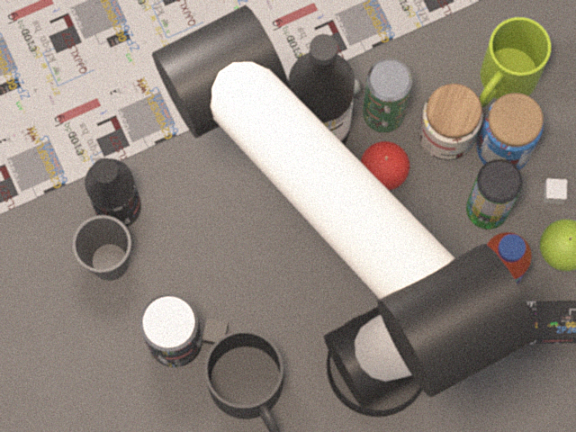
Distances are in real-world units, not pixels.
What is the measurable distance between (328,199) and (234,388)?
60.6 cm

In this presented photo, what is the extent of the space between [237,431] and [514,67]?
56.9cm

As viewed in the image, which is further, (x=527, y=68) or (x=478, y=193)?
(x=527, y=68)

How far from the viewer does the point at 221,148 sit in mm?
2154

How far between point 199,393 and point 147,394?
0.204 feet

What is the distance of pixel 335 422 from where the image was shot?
2070 mm

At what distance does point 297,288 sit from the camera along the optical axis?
2110 mm

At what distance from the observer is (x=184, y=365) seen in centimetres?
208.0

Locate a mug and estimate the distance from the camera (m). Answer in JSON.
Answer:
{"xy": [514, 55], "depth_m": 2.179}

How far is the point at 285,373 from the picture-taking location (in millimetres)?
2085

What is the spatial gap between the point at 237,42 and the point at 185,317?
449mm

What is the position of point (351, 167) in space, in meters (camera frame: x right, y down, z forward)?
(0.056, -0.042, 1.534)

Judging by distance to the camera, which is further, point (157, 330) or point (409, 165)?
point (409, 165)

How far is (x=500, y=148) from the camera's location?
2.049 metres

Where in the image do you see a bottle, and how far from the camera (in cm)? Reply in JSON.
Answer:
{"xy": [113, 191], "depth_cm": 200.2}

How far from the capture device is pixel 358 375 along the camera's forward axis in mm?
1925

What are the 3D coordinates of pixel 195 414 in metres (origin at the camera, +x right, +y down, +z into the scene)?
(-0.110, 0.236, 2.072)

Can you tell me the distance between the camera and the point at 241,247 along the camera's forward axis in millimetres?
2122

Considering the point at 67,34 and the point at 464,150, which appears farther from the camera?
the point at 67,34
